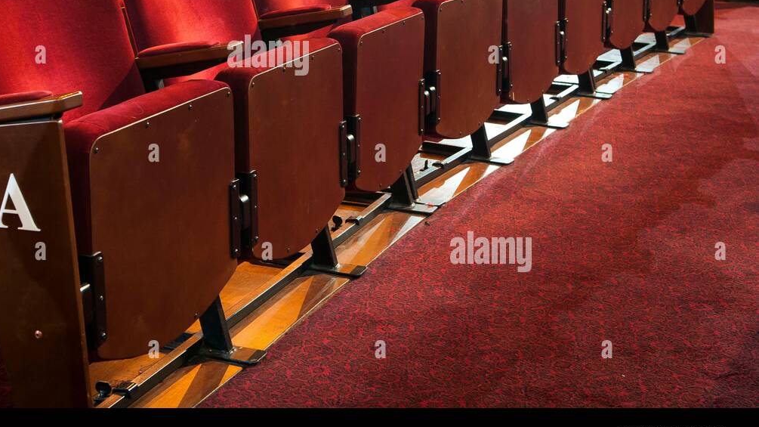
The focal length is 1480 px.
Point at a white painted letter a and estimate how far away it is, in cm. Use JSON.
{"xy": [16, 207], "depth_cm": 306.9}
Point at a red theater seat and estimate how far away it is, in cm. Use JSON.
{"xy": [82, 141], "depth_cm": 314.6}
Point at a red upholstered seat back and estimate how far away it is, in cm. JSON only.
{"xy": [33, 23], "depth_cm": 356.6}
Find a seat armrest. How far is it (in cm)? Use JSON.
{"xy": [16, 110], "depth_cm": 303.2}
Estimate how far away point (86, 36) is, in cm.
367.8
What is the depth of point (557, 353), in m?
3.627
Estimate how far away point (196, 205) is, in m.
3.450
